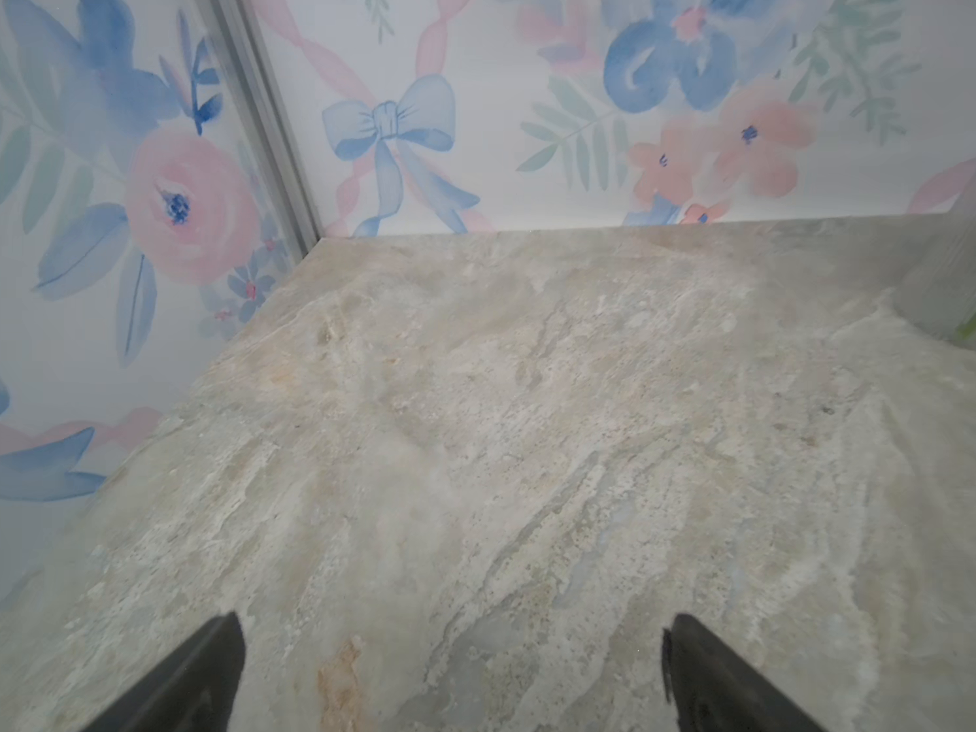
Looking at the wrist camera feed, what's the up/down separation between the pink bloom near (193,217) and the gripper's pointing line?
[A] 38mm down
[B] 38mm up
B
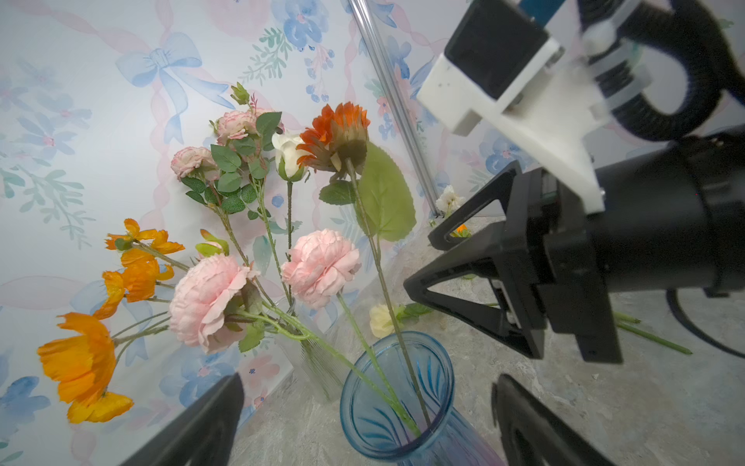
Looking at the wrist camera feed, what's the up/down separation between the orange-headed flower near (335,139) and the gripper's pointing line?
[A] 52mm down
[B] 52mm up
B
